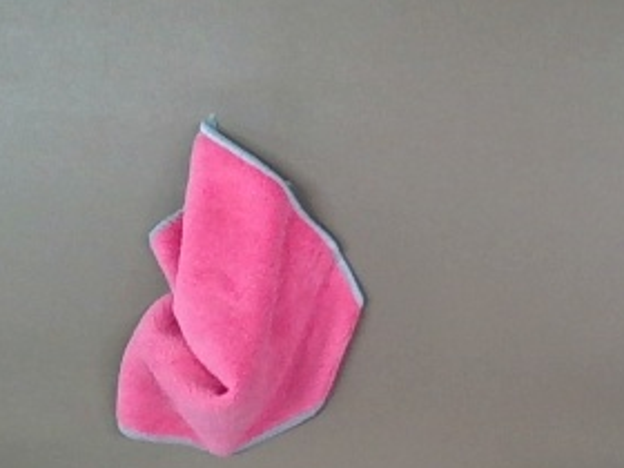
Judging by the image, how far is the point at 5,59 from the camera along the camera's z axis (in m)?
0.584

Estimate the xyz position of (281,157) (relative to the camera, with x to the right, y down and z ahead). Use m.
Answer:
(-0.017, -0.049, 0.566)

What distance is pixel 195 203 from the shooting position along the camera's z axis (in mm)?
545

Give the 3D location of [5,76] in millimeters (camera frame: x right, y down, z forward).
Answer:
(-190, -98, 585)

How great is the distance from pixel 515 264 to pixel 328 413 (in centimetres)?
15.8

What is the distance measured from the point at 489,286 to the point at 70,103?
0.954 feet

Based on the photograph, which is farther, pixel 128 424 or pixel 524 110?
pixel 128 424

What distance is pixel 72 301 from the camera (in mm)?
588

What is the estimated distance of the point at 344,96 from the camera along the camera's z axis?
1.830 feet

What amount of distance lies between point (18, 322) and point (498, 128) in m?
0.335

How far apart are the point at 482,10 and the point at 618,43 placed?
89 mm

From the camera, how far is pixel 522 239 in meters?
0.546

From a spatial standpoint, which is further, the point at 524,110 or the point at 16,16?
the point at 16,16

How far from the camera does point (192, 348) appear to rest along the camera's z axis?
0.542 m

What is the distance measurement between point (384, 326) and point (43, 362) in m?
0.225

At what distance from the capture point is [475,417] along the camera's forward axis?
555mm

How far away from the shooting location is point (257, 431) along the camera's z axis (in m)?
0.566

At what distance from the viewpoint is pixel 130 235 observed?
582mm

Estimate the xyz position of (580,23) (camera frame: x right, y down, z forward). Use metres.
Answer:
(0.170, -0.134, 0.534)

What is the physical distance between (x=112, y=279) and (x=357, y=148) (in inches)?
7.11

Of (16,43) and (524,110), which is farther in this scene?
(16,43)
